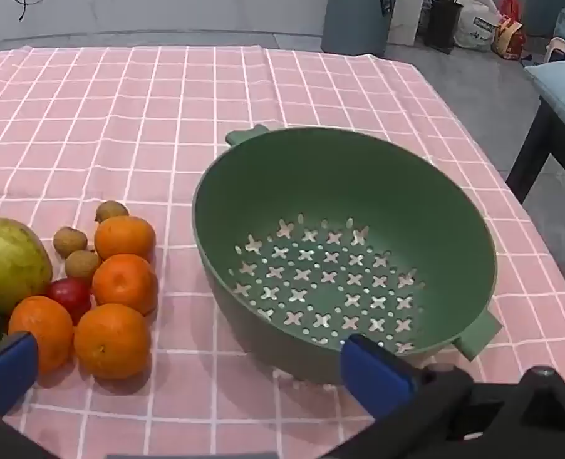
1. Is the camera closer to pixel (414,54) than to pixel (221,224)? Write 1 for yes and 0 for no.
0
2. Give the pixel coordinates of the small red fruit.
(69,296)
3. how far apart the green colander at (341,205) and pixel (371,165)
Don't use digits.
four centimetres
